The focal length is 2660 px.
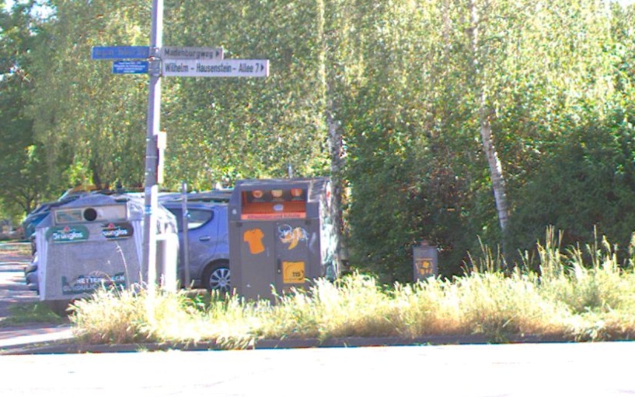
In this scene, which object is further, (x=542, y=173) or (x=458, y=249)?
(x=542, y=173)

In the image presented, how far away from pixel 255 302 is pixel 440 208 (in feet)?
13.9

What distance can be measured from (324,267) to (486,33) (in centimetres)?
389

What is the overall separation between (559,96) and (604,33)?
1204 mm

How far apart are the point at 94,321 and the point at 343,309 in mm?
5132

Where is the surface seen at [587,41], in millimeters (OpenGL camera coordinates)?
(3512, 2021, -34567)

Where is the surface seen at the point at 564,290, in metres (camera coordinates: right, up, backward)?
(2.82, -1.04, -30.34)

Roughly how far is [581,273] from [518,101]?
4.31 meters

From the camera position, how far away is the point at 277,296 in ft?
113

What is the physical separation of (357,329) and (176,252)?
8.84 ft

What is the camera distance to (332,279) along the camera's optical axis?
34401 millimetres

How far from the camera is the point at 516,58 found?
33.9 m

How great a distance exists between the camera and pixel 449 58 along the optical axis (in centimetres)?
3513

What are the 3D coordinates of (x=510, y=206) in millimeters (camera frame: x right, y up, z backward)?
(2613, -114, -36114)

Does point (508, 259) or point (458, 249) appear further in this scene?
point (508, 259)

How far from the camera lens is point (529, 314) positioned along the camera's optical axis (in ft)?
98.8

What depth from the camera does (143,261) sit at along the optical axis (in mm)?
35114

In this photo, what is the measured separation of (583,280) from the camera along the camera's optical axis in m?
31.1

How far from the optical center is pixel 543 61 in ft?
111

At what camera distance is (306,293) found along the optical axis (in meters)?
34.4
